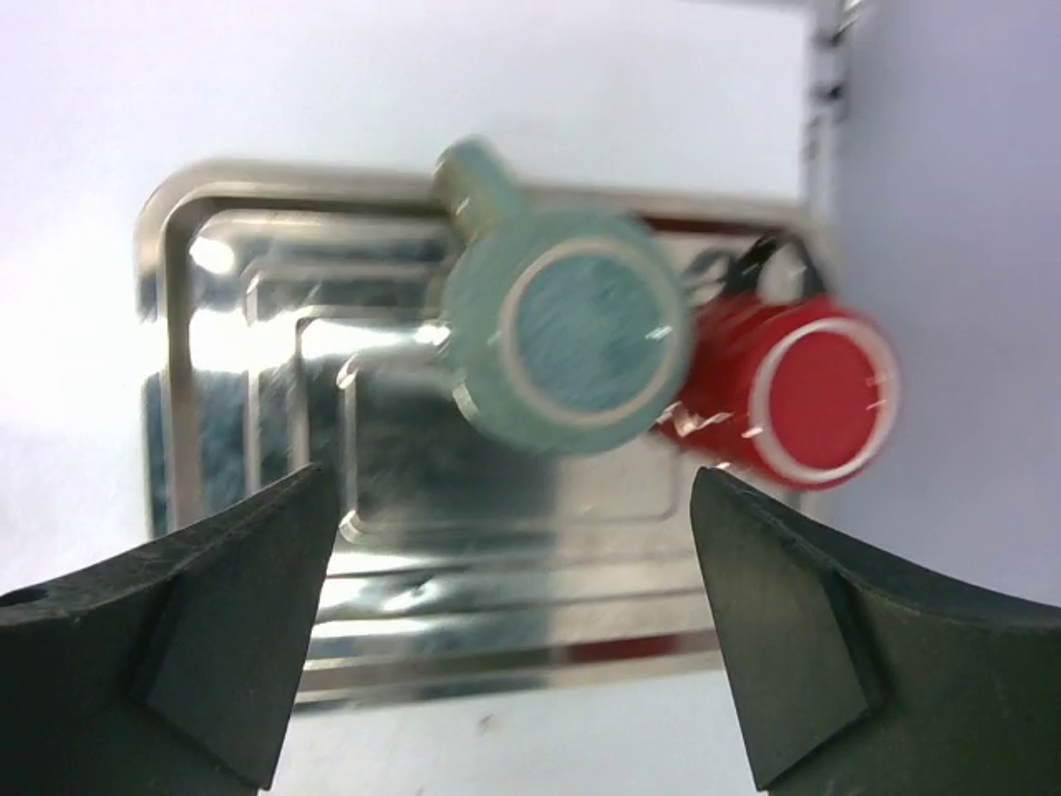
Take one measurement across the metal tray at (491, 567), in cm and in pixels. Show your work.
Actual span ≈ 25.9 cm
Opposite edges: (414, 178), (440, 695)
Span in the image = √((440 − 414)² + (695 − 178)²) = 518 px
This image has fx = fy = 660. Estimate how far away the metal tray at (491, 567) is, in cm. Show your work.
Distance from the camera = focal length × actual span / span in the image = 660 × 25.9 / 518 = 33.0 cm
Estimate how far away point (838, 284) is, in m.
0.357
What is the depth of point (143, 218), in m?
0.279
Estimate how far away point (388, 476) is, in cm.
32.2
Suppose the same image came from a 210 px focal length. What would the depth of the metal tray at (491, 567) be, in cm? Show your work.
Distance from the camera = focal length × actual span / span in the image = 210 × 25.9 / 518 = 10.5 cm
